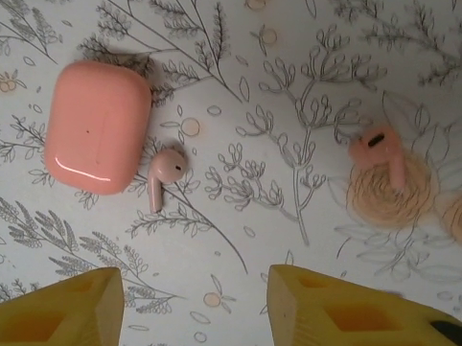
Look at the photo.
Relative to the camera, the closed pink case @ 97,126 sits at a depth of 16 centimeters.
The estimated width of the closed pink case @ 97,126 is 4 centimeters.
